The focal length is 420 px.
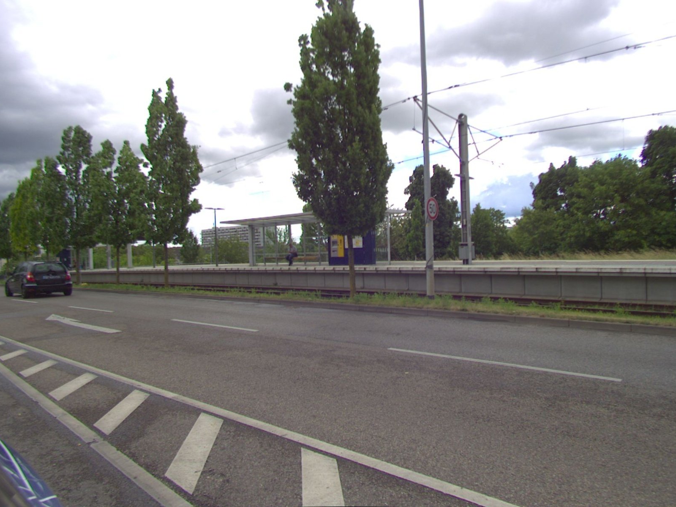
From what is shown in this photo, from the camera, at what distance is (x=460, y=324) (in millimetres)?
8720

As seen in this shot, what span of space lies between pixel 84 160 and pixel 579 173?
37.3m

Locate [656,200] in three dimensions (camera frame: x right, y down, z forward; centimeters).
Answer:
(2368, -382, 3078)

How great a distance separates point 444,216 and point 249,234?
24155 millimetres

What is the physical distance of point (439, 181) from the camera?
44845 millimetres

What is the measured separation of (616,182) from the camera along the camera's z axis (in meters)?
30.5

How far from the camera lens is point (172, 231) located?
1961cm

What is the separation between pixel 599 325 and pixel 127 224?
22249mm

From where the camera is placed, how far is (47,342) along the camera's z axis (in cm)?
813

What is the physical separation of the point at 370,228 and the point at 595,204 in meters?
27.4

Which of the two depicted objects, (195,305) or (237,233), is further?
(237,233)

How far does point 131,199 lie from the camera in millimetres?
23112

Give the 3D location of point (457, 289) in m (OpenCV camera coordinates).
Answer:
(4.76, 1.37, 16.62)

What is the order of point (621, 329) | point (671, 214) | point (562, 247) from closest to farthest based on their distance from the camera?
point (621, 329)
point (671, 214)
point (562, 247)

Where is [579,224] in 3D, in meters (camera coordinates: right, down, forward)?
(18.82, -2.18, 32.46)

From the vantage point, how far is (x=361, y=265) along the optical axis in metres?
21.6

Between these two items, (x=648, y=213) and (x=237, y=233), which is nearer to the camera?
(x=648, y=213)

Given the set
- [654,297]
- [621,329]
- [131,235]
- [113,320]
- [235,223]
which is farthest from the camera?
[235,223]

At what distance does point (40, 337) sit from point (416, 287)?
42.7 ft

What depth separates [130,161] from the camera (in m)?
23.9

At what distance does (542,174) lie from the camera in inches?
1622

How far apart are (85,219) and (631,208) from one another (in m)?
35.6

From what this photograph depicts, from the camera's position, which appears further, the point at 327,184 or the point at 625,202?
the point at 625,202
